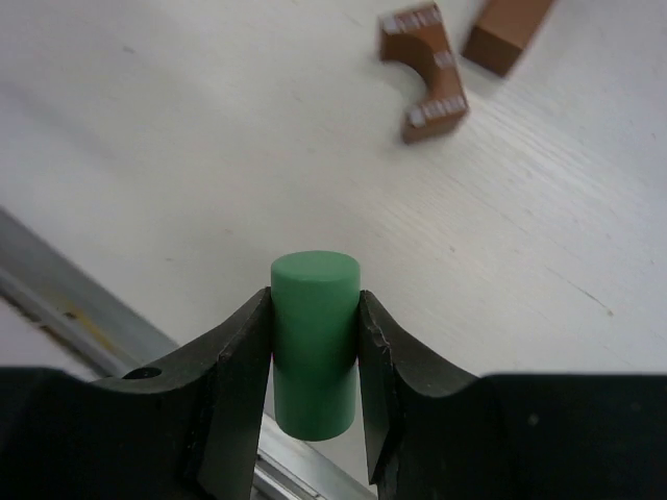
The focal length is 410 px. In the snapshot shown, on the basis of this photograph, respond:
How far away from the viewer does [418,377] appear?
7.5 centimetres

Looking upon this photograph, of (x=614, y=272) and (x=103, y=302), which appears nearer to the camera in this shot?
(x=614, y=272)

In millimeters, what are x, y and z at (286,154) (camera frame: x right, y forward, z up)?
(-28, 240, 60)

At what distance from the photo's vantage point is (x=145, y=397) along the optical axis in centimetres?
4.8

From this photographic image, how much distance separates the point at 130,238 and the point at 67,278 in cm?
5.0

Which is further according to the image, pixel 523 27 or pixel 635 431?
pixel 523 27

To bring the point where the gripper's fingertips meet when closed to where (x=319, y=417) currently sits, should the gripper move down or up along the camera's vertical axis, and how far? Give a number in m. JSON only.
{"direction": "down", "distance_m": 0.036}

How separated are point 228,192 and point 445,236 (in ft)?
0.42

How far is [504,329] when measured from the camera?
22.4 centimetres

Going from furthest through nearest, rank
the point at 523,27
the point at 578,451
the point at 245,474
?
the point at 523,27
the point at 245,474
the point at 578,451

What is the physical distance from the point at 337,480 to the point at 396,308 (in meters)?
0.10

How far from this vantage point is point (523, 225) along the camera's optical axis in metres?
0.23

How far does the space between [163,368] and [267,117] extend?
0.19m

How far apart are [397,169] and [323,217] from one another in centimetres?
5.1

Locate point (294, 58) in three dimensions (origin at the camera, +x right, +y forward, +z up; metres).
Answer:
(-0.024, 0.243, 0.118)

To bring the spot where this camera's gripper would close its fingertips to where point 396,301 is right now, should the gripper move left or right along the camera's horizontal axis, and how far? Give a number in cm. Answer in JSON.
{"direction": "right", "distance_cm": 4.2}

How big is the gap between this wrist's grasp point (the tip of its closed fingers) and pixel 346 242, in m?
0.09

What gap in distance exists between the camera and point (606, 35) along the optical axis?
22.9 cm

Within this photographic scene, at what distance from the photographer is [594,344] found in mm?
220

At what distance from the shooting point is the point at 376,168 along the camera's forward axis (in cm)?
23.5

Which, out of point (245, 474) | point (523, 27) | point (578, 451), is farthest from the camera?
point (523, 27)

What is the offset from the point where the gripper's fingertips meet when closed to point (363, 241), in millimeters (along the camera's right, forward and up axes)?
(23, 84, 25)

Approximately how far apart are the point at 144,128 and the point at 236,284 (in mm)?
112

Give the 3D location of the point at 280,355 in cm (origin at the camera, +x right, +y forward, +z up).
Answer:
(-1.7, 13.1, -3.2)

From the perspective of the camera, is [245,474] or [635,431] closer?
[635,431]

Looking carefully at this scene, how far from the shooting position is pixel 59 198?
25.0 centimetres

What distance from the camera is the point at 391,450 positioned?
6.7 centimetres
